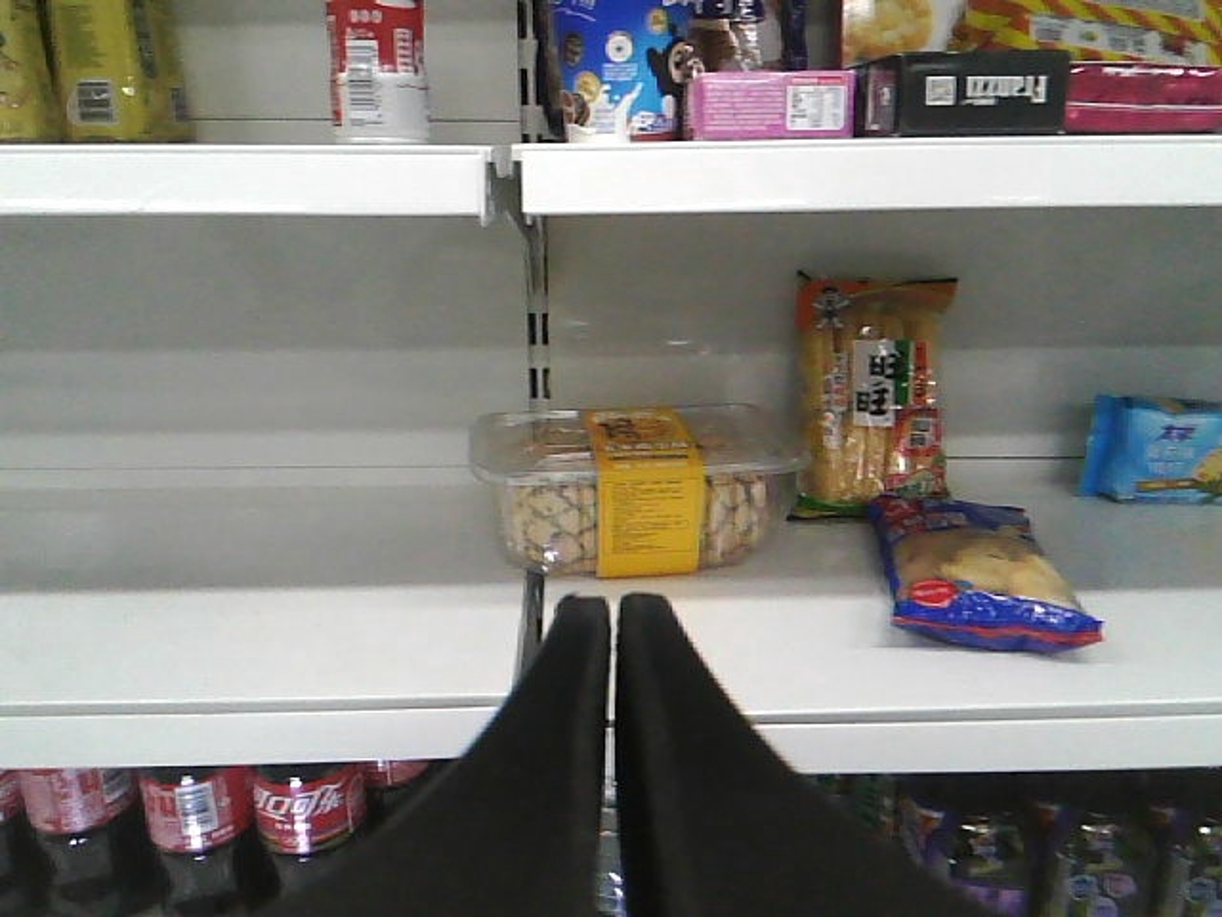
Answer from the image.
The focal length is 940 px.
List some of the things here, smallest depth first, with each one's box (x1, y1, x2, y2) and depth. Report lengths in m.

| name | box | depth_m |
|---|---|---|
| black box | [853, 50, 1071, 136] | 0.453 |
| red and white can | [327, 0, 430, 143] | 0.487 |
| pink box | [685, 71, 853, 141] | 0.503 |
| blue snack bag | [869, 495, 1102, 653] | 0.596 |
| yellow package | [48, 0, 170, 141] | 0.619 |
| clear plastic food container | [470, 403, 806, 575] | 0.636 |
| cola bottle | [254, 762, 367, 894] | 0.672 |
| red and white can | [139, 766, 254, 854] | 0.677 |
| cola bottle | [139, 766, 277, 917] | 0.679 |
| yellow package | [147, 0, 195, 141] | 0.685 |
| red and white can | [19, 768, 136, 835] | 0.694 |
| cola bottle | [19, 768, 157, 917] | 0.703 |
| cola bottle | [363, 758, 441, 825] | 0.711 |
| yellow package | [794, 277, 957, 518] | 0.751 |
| light blue snack package | [1081, 394, 1222, 504] | 0.765 |

